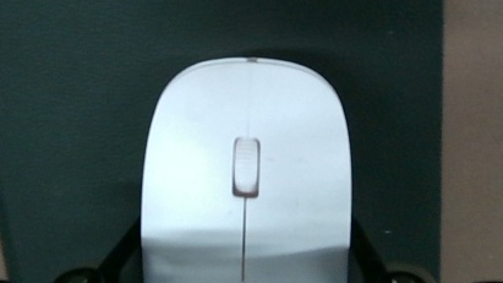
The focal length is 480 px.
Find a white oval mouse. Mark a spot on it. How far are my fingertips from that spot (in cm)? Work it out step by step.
Where the fingertips would meet: at (248, 250), depth ~ 16.4 cm
White oval mouse: at (245, 200), depth ~ 12.1 cm
Forward = object depth - fingertip depth = 12.1 - 16.4 = -4.3 cm
Right of the fingertips ~ 0.2 cm
Down from the fingertips ~ -2.9 cm
Distance = sqrt(forward**2 + right**2 + down**2) = sqrt((-4.3)**2 + 0.2**2 + (-2.9)**2) = 5.2 cm
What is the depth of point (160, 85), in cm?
16.2
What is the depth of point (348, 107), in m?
0.165
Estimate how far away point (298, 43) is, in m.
0.160
